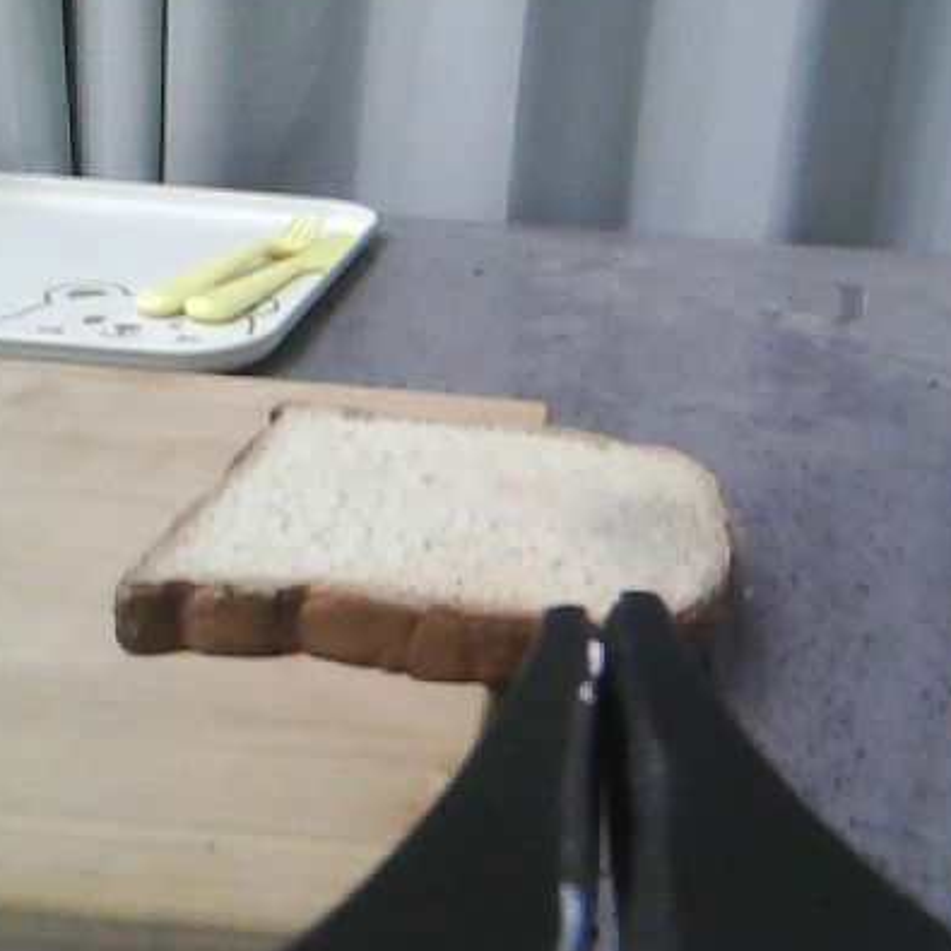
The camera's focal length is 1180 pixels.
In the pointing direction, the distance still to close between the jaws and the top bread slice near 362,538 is 16cm.
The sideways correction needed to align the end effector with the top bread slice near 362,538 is 6cm to the left.
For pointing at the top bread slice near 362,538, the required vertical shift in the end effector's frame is down.
